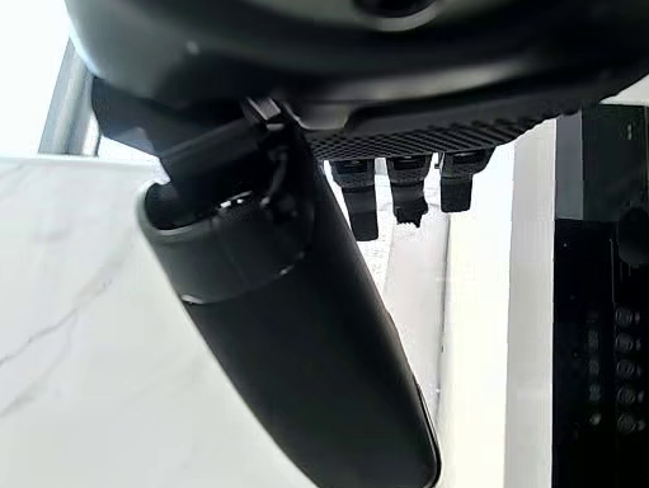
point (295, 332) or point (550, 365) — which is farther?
point (550, 365)

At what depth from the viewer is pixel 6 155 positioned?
87.6cm

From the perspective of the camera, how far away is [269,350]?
62mm

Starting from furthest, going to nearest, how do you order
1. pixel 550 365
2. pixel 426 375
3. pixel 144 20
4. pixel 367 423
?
pixel 426 375
pixel 550 365
pixel 367 423
pixel 144 20

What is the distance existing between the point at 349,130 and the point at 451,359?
592 mm

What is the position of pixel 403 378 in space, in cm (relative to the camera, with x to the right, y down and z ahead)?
(1.6, 2.6, 7.3)

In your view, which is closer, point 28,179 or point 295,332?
point 295,332

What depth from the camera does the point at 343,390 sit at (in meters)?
0.066

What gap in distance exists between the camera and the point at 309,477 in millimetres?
79

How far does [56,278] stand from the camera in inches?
32.00

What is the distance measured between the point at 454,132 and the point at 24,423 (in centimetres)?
97.0

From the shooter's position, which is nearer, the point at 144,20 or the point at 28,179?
the point at 144,20

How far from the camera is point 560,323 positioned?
0.346 meters

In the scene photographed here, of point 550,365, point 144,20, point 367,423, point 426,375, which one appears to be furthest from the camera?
point 426,375

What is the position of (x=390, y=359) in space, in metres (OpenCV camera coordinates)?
(0.013, 0.021, 0.070)

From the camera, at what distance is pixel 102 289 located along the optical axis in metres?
0.793

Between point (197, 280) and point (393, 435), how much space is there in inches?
1.92

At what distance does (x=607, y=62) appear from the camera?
0.046 meters

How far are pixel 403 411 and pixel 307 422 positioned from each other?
19 millimetres

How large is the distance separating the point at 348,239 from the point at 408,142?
35 mm

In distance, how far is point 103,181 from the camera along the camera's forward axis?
2.721 ft

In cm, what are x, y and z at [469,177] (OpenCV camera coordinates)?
(6.1, -2.8, 15.6)

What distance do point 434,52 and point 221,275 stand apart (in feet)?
0.134
